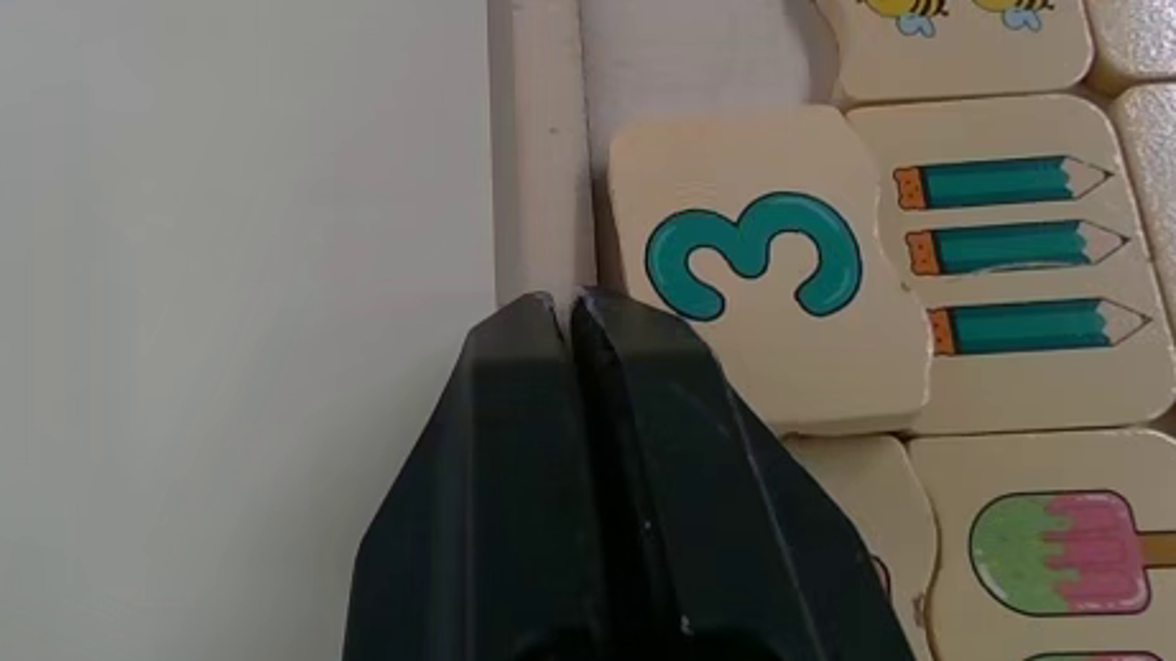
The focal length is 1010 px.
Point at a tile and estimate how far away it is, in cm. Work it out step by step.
Pixel: (1008, 207)
Endpoints: (986, 101), (1049, 427)
Size in the image = √((1049 − 986)² + (427 − 101)²) = 332 px
Actual size ≈ 3.5 cm
Depth = focal length × actual size / size in the image = 1010 × 3.5 / 332 = 10.6 cm
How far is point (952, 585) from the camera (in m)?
0.09
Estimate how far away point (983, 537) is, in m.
0.09
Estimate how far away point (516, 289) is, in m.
0.11
